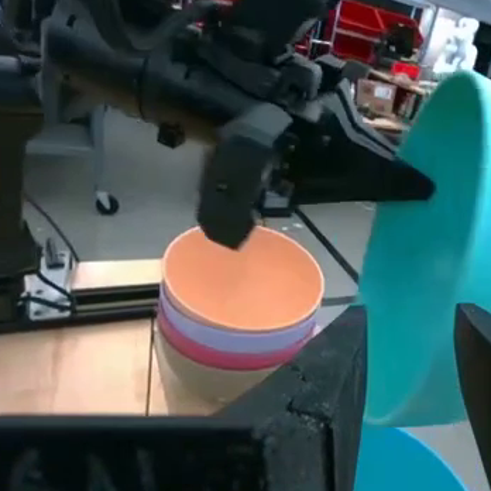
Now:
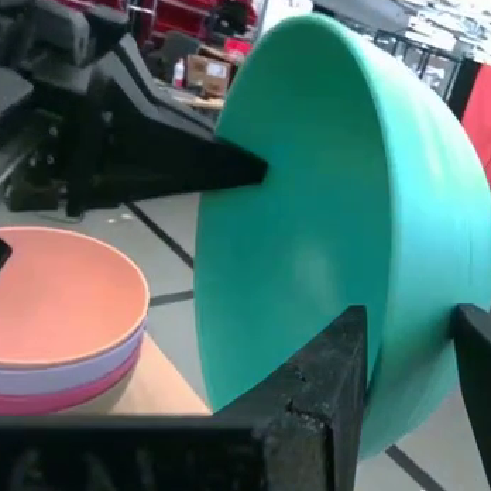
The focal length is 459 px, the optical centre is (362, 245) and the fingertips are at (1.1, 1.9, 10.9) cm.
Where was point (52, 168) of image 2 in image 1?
[286, 172]
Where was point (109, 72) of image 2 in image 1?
[332, 107]
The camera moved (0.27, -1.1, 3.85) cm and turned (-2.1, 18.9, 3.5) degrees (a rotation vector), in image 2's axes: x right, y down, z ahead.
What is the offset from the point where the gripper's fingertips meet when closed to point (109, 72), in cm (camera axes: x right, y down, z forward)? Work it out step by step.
Match in image 1: (332, 107)
Lens distortion: small
Without the rotation = (332, 107) rotated by (2.1, -18.9, -3.5) degrees = (159, 83)
Shift in x = 159 - 109 = 50 px
Pixels from centre = 159 - 362 = -203 px
Depth = (focal length * move right - pixels from centre * move ahead) / shift = (459 * 0.27 - (-203) * 3.85) / 50 = (123.93 - (-781.55)) / 50 = 905.48 / 50 = 18.1 cm
Right of the camera = (x - centre x) * depth / focal length = (109 - 362) * 18.1 / 459 = -10.0 cm
Down from the camera = (y - centre y) * depth / focal length = (72 - 245) * 18.1 / 459 = -6.8 cm
From the fingertips = (right, down, depth) - fingertips = (-10.0, -6.8, 18.1) - (1.1, 1.9, 10.9) = (-11.1, -8.7, 7.2) cm
Between the fingers? no
